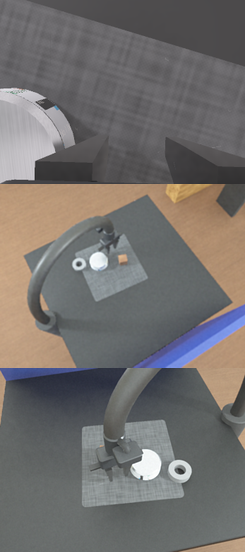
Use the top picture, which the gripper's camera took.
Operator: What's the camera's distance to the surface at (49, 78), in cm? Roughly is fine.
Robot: About 17 cm
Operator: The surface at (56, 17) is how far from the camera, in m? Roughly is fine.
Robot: About 0.16 m
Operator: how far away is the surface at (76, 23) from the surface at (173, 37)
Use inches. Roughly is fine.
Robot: About 3 in
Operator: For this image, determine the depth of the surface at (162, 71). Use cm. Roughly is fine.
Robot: About 17 cm
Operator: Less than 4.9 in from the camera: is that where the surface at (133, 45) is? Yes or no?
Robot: No
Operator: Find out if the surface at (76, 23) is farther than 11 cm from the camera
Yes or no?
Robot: Yes
